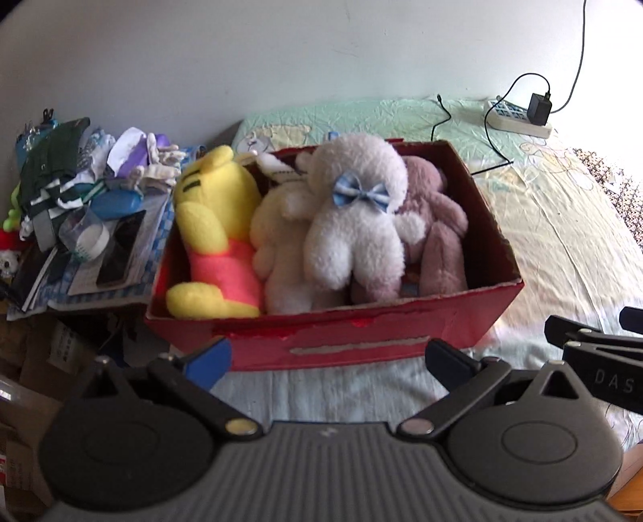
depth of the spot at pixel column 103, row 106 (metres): 0.522
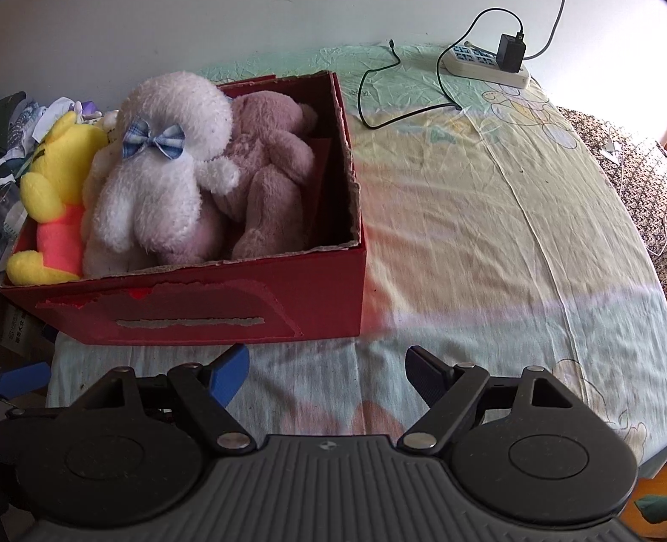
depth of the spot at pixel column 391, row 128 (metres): 0.380
